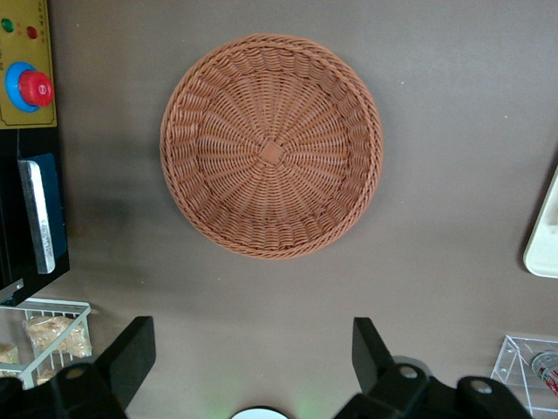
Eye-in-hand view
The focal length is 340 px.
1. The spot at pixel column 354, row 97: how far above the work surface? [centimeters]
around 4.9 centimeters
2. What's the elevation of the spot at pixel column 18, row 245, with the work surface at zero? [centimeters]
around 12.0 centimeters
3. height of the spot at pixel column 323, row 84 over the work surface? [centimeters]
around 2.2 centimeters
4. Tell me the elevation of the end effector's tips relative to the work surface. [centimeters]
around 36.1 centimeters
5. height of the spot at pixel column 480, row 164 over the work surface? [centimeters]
around 0.0 centimeters
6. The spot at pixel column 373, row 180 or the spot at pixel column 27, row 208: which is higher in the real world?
the spot at pixel column 27, row 208
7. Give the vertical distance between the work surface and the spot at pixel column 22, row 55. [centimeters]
around 6.4 centimeters
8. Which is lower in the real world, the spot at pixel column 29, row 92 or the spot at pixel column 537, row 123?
the spot at pixel column 537, row 123
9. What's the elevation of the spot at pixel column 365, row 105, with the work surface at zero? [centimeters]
around 5.5 centimeters
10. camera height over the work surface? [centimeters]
around 49.7 centimeters
